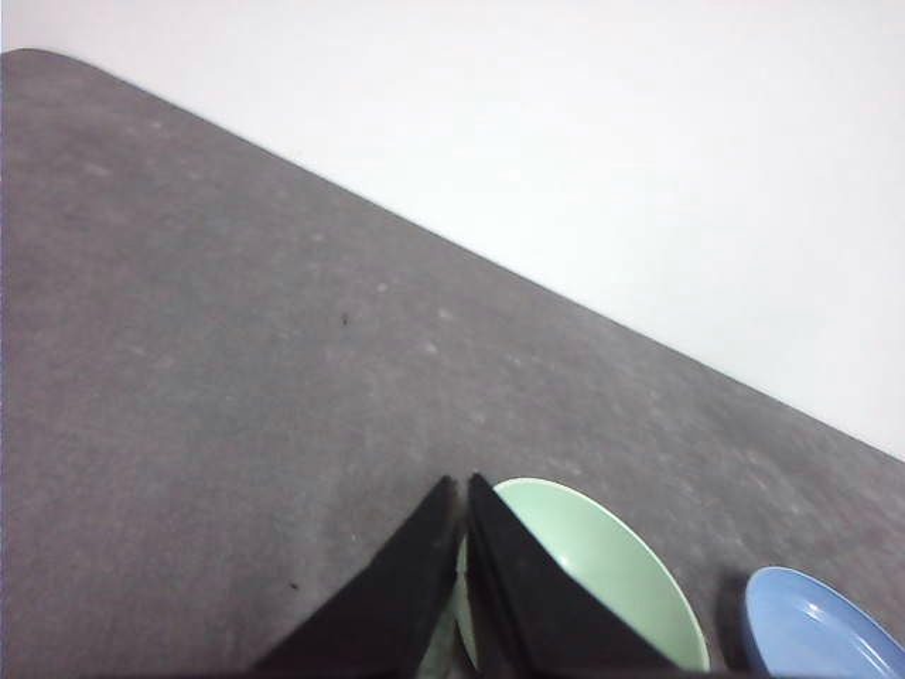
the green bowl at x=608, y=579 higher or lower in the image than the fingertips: lower
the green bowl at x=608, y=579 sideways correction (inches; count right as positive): 3.2
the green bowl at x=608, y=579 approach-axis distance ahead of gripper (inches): 7.5
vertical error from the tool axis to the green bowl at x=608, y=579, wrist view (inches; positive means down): 7.2
